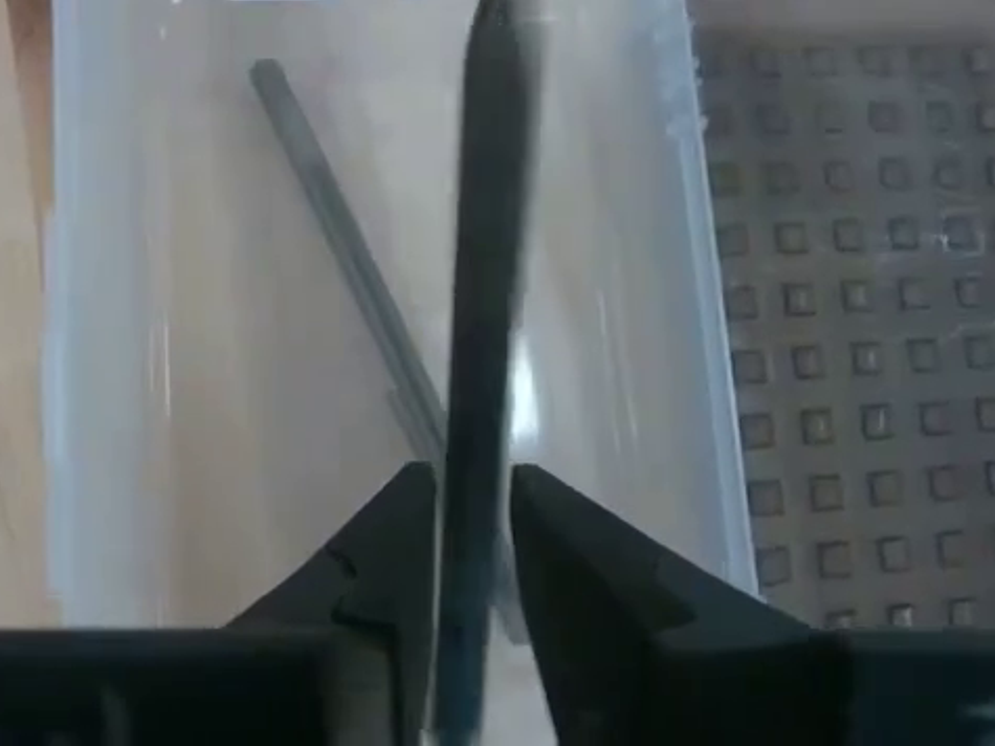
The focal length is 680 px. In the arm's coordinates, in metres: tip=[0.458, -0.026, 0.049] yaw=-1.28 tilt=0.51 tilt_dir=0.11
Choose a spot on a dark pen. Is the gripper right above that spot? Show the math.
Dark pen: pixel (482, 306)
Going straight down, the gripper lands at: (474, 488)
Error right in the picture ≈ -0.003 m
Error up in the picture ≈ 0.026 m
Picture right, in the arm's axes = (cos(yaw), sin(yaw)) = (cos(-1.28), sin(-1.28)) = (0.287, -0.958)
Picture up, in the arm's axes = (-sin(yaw), cos(yaw)) = (0.958, 0.287)
Move = error right · picture right + error up · picture up = -0.003 · (0.287, -0.958) + 0.026 · (0.958, 0.287) = (0.024, 0.010) m
New position = tip + move = (0.458, -0.026) + (0.024, 0.010) = (0.482, -0.016) m
Length of the move = √(0.024² + 0.010²) = 0.026 m
Lined up (within 0.02 m)? 0.026 ≥ 0.02, so no
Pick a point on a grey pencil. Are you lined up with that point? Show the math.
Grey pencil: pixel (363, 279)
Going straight down, the gripper lands at: (474, 488)
Error right in the picture ≈ -0.016 m
Error up in the picture ≈ 0.050 m
Picture right, in the arm's axes = (cos(yaw), sin(yaw)) = (cos(-1.28), sin(-1.28)) = (0.287, -0.958)
Picture up, in the arm's axes = (-sin(yaw), cos(yaw)) = (0.958, 0.287)
Move = error right · picture right + error up · picture up = -0.016 · (0.287, -0.958) + 0.050 · (0.958, 0.287) = (0.043, 0.030) m
New position = tip + move = (0.458, -0.026) + (0.043, 0.030) = (0.501, 0.004) m
Length of the move = √(0.043² + 0.030²) = 0.052 m
Lined up (within 0.02 m)? 0.052 ≥ 0.02, so no
